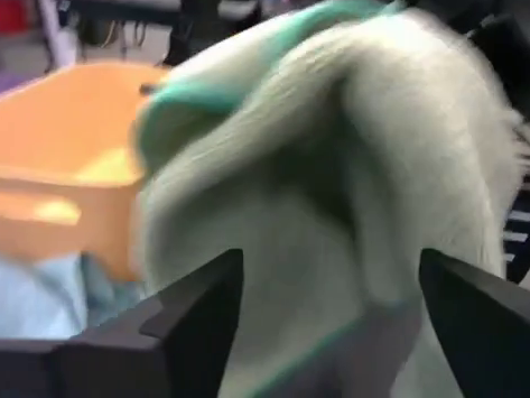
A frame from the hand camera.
What is the separation between the fingertips and the orange basket at 42,206?
Options: 92 mm | 152 mm | 251 mm
251 mm
